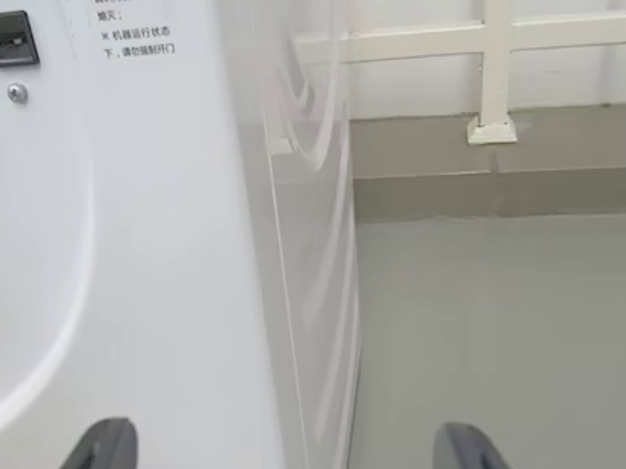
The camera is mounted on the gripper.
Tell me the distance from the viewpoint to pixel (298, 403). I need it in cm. around 40.8 cm
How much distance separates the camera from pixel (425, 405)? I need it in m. around 0.757 m
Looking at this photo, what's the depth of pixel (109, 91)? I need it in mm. around 300 mm
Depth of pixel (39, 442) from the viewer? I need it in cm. around 40.2 cm
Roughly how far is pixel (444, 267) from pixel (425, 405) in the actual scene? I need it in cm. around 29.0 cm
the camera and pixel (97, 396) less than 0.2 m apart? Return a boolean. false
